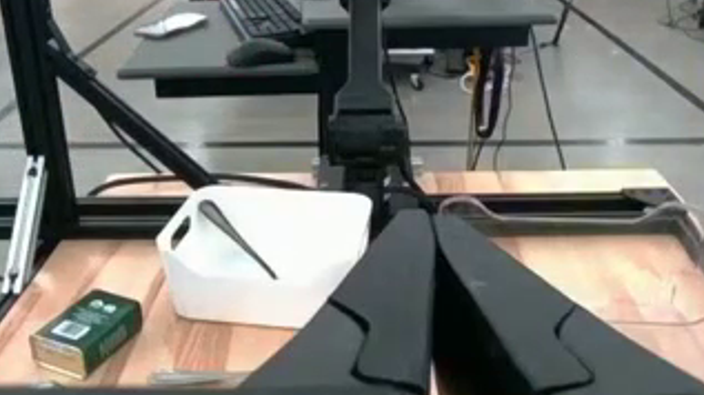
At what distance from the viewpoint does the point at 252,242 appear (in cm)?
79.4

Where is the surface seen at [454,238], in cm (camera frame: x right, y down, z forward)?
(1.3, 0.5, 9.5)

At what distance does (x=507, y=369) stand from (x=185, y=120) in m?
3.454

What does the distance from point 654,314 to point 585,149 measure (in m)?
2.611

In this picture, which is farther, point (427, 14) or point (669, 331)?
point (427, 14)

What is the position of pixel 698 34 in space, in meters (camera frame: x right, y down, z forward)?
(2.399, -1.128, 4.841)

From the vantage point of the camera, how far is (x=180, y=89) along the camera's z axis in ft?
4.073

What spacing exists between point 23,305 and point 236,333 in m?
0.227

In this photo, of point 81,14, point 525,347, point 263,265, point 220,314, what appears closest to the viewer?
point 525,347

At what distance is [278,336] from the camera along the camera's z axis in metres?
0.699

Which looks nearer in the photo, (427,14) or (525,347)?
(525,347)

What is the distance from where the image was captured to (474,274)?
83 millimetres

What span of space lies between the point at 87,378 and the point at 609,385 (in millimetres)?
656

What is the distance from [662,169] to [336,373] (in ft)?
10.685

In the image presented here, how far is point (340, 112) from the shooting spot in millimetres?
803

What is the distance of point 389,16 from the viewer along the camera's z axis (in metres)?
1.236

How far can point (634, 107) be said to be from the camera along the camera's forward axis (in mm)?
3667

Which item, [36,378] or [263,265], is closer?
[36,378]

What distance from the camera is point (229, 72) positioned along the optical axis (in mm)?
1233

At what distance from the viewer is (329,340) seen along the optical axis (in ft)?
0.223

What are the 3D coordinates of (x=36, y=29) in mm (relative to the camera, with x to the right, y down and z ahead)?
(-331, -176, 746)

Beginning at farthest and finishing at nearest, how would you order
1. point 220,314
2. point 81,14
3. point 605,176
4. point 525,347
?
1. point 81,14
2. point 605,176
3. point 220,314
4. point 525,347

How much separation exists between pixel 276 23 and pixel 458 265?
1365 mm
